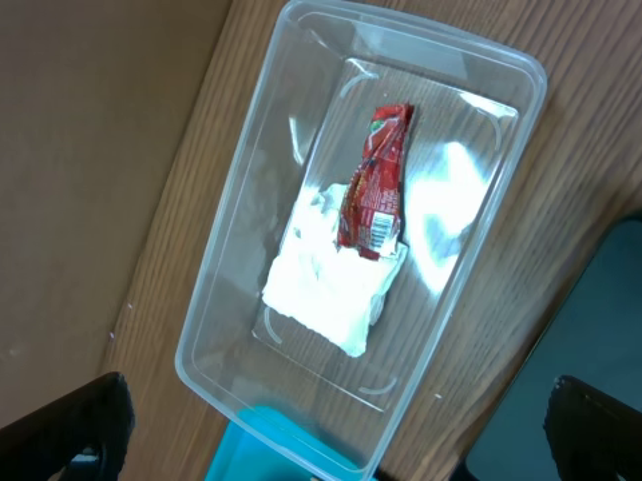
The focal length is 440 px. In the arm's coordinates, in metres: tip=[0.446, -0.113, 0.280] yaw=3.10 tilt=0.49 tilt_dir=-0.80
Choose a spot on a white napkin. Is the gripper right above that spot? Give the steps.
White napkin: at (328, 286)
Going straight down, the gripper lands at: (464, 251)
Error right in the picture: about -0.120 m
Error up in the picture: about -0.038 m
Picture right, in the arm's axes = (cos(yaw), sin(yaw)) = (cos(3.10), sin(3.10)) = (-0.999, 0.042)
Picture up, in the arm's axes = (-sin(yaw), cos(yaw)) = (-0.042, -0.999)
Move = error right * picture right + error up * picture up = -0.120 * (-0.999, 0.042) + (-0.038) * (-0.042, -0.999) = (0.121, 0.033) m
New position = tip + move = (0.446, -0.113) + (0.121, 0.033) = (0.567, -0.080) m
Length of the move = sqrt(0.121^2 + 0.033^2) = 0.125 m
Lined up (within 0.02 m)? 0.125 >= 0.02, so no
